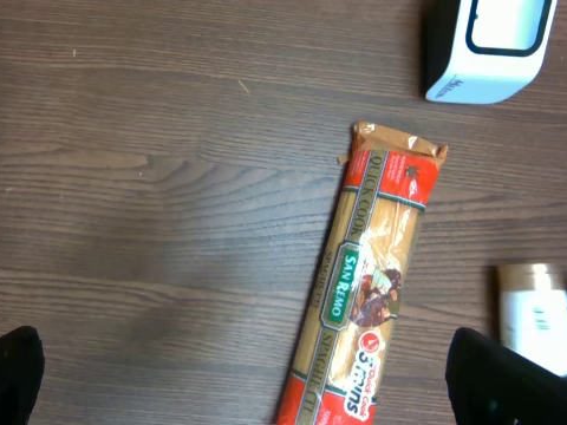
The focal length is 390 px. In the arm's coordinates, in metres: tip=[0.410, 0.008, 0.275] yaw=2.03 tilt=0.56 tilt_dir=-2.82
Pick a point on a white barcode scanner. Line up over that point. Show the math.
White barcode scanner: at (487, 34)
Going straight down, the gripper lands at: (213, 277)
Gap right in the picture ≈ 0.243 m
Gap up in the picture ≈ 0.222 m
Picture right, in the arm's axes = (cos(yaw), sin(yaw)) = (cos(2.03), sin(2.03)) = (-0.443, 0.896)
Picture up, in the arm's axes = (-sin(yaw), cos(yaw)) = (-0.896, -0.443)
Move = gap right × picture right + gap up × picture up = 0.243 × (-0.443, 0.896) + 0.222 × (-0.896, -0.443) = (-0.307, 0.119) m
Target = tip + move = (0.410, 0.008) + (-0.307, 0.119) = (0.103, 0.127) m
Distance to move = √((-0.307)² + 0.119²) = 0.329 m
Already lined up (within 0.02 m)? 0.329 ≥ 0.02, so no
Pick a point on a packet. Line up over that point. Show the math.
Packet: at (397, 159)
Going straight down, the gripper lands at: (213, 277)
Gap right in the picture ≈ 0.169 m
Gap up in the picture ≈ 0.112 m
Picture right, in the arm's axes = (cos(yaw), sin(yaw)) = (cos(2.03), sin(2.03)) = (-0.443, 0.896)
Picture up, in the arm's axes = (-sin(yaw), cos(yaw)) = (-0.896, -0.443)
Move = gap right × picture right + gap up × picture up = 0.169 × (-0.443, 0.896) + 0.112 × (-0.896, -0.443) = (-0.175, 0.102) m
Target = tip + move = (0.410, 0.008) + (-0.175, 0.102) = (0.235, 0.110) m
Distance to move = √((-0.175)² + 0.102²) = 0.203 m
Already lined up (within 0.02 m)? 0.203 ≥ 0.02, so no
